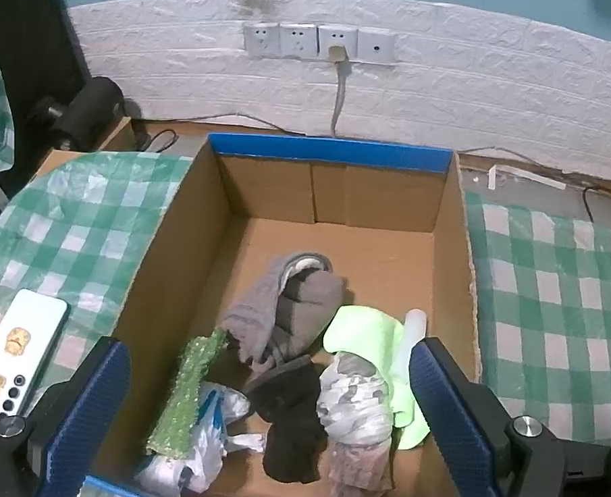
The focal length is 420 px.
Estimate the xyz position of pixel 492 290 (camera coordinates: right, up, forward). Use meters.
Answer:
(0.177, -0.041, 0.363)

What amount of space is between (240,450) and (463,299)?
0.20 meters

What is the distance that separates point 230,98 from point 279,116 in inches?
5.35

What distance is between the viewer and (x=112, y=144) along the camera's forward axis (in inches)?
38.90

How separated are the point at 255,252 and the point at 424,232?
6.98 inches

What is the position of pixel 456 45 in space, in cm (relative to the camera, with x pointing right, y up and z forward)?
(33.0, 42.4, 76.7)

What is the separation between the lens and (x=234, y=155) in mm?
382

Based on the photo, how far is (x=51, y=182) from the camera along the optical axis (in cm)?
47.0

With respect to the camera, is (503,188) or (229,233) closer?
(229,233)

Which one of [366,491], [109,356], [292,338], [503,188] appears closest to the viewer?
[109,356]

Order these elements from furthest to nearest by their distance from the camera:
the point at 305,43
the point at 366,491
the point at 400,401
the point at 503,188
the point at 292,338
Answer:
the point at 503,188
the point at 305,43
the point at 292,338
the point at 400,401
the point at 366,491

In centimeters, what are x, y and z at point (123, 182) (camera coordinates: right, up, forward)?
(-22.7, 8.2, 48.0)

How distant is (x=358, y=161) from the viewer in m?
0.36

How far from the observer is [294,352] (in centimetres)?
32.4

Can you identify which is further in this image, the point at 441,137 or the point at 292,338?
the point at 441,137

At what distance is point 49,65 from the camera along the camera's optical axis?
84.6 cm

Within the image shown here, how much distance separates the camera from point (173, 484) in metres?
0.25

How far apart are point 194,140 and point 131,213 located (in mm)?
700

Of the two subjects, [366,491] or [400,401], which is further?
[400,401]

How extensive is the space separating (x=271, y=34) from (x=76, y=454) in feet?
3.05

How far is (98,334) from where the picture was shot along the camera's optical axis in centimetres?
37.9

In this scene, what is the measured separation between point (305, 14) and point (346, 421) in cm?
80.4

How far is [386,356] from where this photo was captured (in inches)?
12.34
